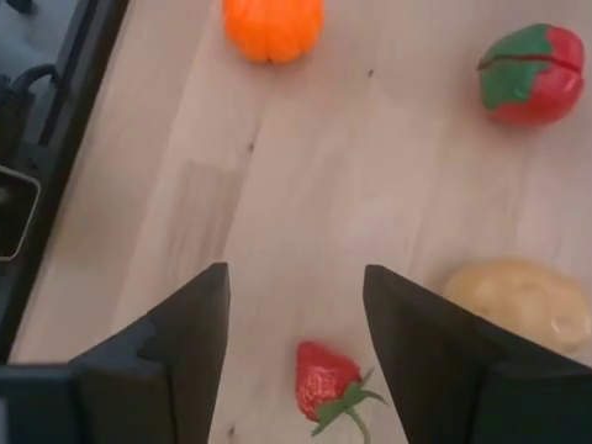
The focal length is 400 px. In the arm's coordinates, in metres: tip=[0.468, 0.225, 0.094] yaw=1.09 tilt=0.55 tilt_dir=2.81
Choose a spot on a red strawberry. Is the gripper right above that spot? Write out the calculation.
Red strawberry: pixel (329, 381)
Going straight down, the gripper lands at: (302, 290)
Error right in the image ~ 0.011 m
Error up in the image ~ -0.040 m
Image right, in the arm's axes = (cos(yaw), sin(yaw)) = (cos(1.09), sin(1.09)) = (0.462, 0.887)
Image up, in the arm's axes = (-sin(yaw), cos(yaw)) = (-0.887, 0.462)
Move = error right * image right + error up * image up = 0.011 * (0.462, 0.887) + (-0.040) * (-0.887, 0.462) = (0.041, -0.009) m
Target = tip + move = (0.468, 0.225) + (0.041, -0.009) = (0.509, 0.216) m
Length of the move = sqrt(0.041**2 + (-0.009)**2) = 0.042 m
Lined up (within 0.02 m)? 0.042 >= 0.02, so no
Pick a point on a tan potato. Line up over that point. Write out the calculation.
Tan potato: pixel (513, 291)
Going straight down, the gripper lands at: (302, 290)
Error right in the image ~ 0.089 m
Error up in the image ~ -0.001 m
Image right, in the arm's axes = (cos(yaw), sin(yaw)) = (cos(1.09), sin(1.09)) = (0.462, 0.887)
Image up, in the arm's axes = (-sin(yaw), cos(yaw)) = (-0.887, 0.462)
Move = error right * image right + error up * image up = 0.089 * (0.462, 0.887) + (-0.001) * (-0.887, 0.462) = (0.042, 0.078) m
Target = tip + move = (0.468, 0.225) + (0.042, 0.078) = (0.510, 0.303) m
Length of the move = sqrt(0.042**2 + 0.078**2) = 0.089 m
Lined up before the move (within 0.02 m)? 0.089 >= 0.02, so no
